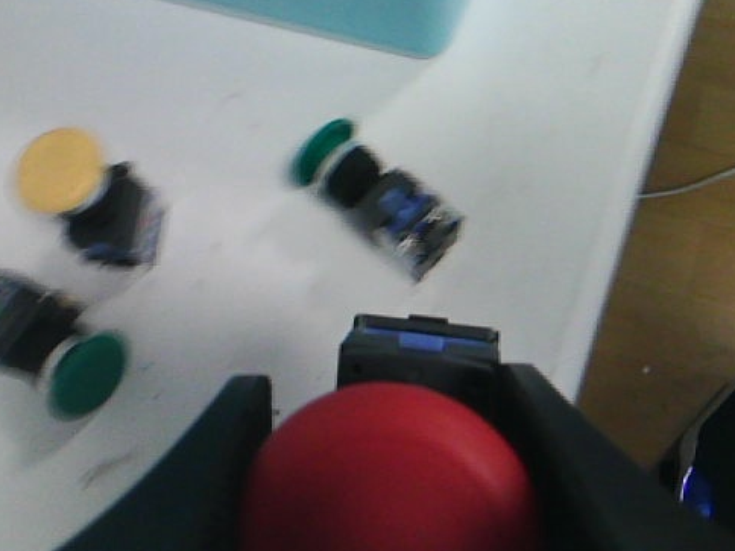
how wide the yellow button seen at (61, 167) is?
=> 3.5 centimetres.
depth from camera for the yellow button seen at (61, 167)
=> 30.1 centimetres.
